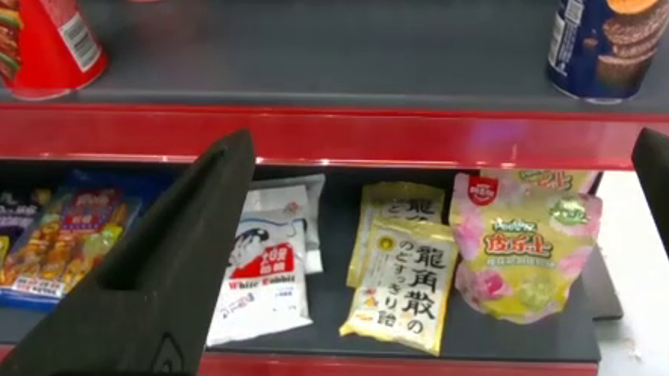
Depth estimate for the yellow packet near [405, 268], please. ~71 centimetres
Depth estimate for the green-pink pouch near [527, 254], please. ~61 centimetres
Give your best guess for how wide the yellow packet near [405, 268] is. ~12 centimetres
